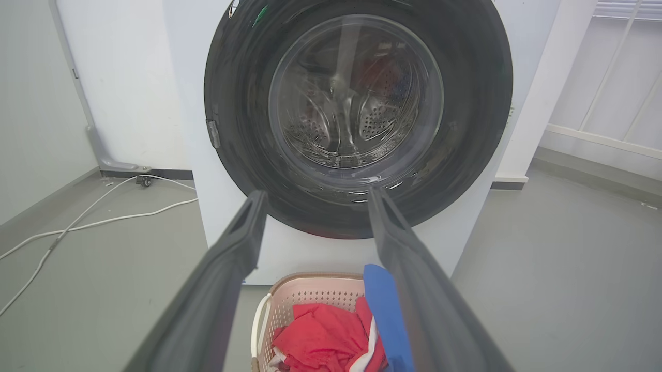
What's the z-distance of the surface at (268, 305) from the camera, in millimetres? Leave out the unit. 480
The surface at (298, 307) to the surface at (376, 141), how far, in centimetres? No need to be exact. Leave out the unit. 39
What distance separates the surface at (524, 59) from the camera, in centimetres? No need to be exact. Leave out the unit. 40
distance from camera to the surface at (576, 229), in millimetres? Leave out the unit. 973
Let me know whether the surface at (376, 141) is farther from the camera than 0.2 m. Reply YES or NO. YES
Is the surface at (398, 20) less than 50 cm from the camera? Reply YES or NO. YES
